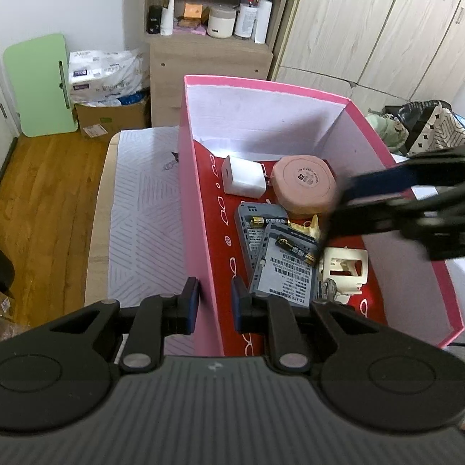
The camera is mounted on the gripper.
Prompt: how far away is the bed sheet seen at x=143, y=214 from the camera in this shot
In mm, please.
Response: About 277 mm.

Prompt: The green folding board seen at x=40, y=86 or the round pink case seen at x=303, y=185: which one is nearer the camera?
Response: The round pink case, I think.

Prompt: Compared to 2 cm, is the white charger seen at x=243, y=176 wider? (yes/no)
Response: Yes.

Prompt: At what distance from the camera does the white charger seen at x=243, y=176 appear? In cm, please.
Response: It's 27.9 cm away.

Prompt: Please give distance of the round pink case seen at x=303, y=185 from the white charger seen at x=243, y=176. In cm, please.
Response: I'd say 6.8 cm.

